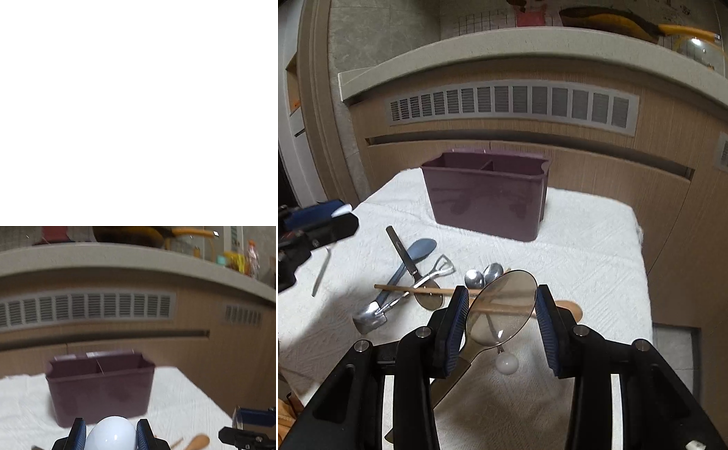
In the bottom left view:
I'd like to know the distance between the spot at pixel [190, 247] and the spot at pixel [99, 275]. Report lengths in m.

About 0.904 meters apart.

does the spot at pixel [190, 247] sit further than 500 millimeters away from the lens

yes

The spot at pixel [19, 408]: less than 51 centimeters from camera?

yes

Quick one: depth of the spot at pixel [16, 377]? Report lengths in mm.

394 millimeters.

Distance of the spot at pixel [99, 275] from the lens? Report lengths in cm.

It's 41.0 centimeters away.

